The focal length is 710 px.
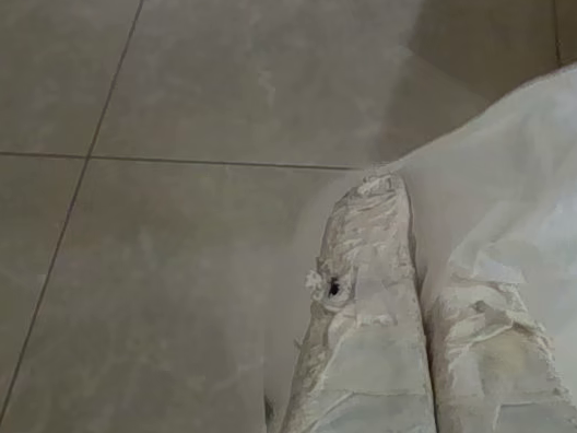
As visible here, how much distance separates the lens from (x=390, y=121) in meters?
0.92

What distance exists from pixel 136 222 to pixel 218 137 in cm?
15.6

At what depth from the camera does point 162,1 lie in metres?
1.09

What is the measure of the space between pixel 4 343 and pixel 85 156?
10.34 inches

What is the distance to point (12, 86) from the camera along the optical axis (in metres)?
1.03

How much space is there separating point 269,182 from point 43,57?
0.41 meters

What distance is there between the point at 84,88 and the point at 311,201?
37.8 centimetres

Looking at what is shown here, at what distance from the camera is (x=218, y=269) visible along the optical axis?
83.1 cm

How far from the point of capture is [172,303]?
2.676ft

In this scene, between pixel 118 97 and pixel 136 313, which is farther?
pixel 118 97

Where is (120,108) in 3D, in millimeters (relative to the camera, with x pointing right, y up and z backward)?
(-226, 145, -984)

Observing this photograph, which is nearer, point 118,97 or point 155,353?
point 155,353

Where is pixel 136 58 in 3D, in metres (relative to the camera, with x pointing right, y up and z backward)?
(-0.214, 0.223, -1.029)

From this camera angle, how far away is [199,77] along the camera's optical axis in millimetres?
998

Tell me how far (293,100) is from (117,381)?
0.43 meters

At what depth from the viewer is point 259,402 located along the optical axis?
738 millimetres

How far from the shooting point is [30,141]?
0.97m

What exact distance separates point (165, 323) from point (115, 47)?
451 millimetres

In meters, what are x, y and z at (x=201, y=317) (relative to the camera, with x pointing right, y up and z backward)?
(-0.097, -0.115, -0.802)

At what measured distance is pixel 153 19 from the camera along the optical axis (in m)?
1.07
